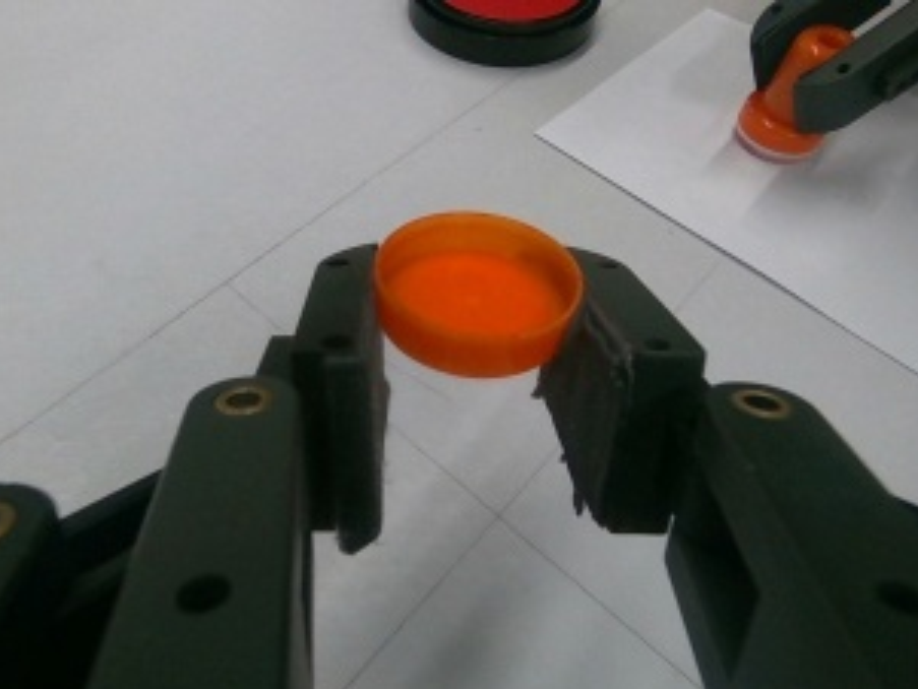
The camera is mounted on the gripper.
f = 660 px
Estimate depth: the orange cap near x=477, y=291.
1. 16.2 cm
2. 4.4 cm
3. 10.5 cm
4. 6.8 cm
3
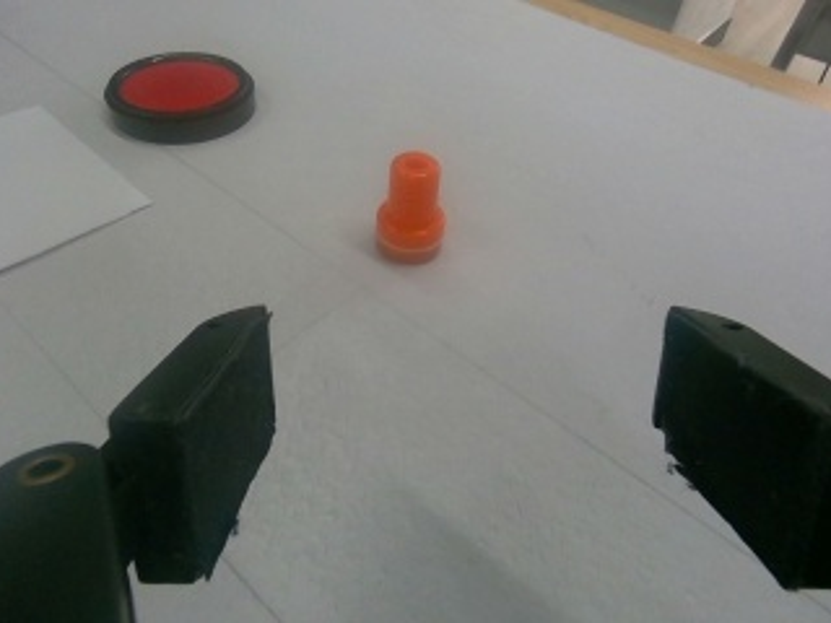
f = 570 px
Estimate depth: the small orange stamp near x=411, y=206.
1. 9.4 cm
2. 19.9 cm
2
